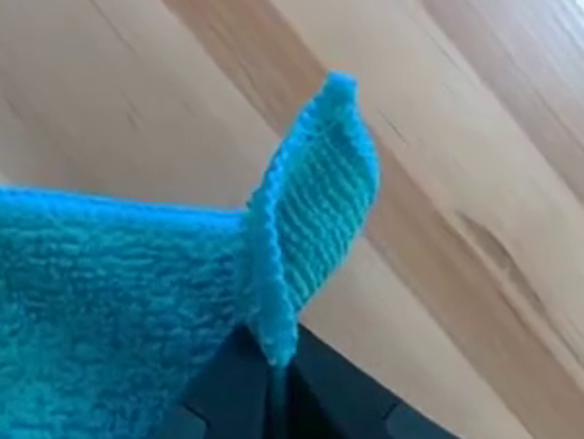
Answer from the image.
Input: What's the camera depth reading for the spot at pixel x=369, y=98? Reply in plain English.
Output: Seen from the camera, the spot at pixel x=369, y=98 lies at a depth of 13.2 centimetres.
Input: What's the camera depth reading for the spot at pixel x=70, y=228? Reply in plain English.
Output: Seen from the camera, the spot at pixel x=70, y=228 lies at a depth of 10.6 centimetres.
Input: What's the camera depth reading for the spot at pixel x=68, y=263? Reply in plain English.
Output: Seen from the camera, the spot at pixel x=68, y=263 lies at a depth of 10.6 centimetres.
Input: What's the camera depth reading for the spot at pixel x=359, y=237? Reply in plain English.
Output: Seen from the camera, the spot at pixel x=359, y=237 lies at a depth of 12.7 centimetres.
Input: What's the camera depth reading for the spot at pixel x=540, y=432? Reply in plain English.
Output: Seen from the camera, the spot at pixel x=540, y=432 lies at a depth of 13.4 centimetres.
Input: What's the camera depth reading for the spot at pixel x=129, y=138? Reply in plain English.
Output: Seen from the camera, the spot at pixel x=129, y=138 lies at a depth of 11.4 centimetres.
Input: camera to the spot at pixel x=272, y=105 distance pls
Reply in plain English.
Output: The z-distance from the camera to the spot at pixel x=272, y=105 is 12.5 centimetres.
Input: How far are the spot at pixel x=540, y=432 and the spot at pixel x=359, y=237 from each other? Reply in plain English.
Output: The segment joining the spot at pixel x=540, y=432 and the spot at pixel x=359, y=237 has a length of 5.5 centimetres.
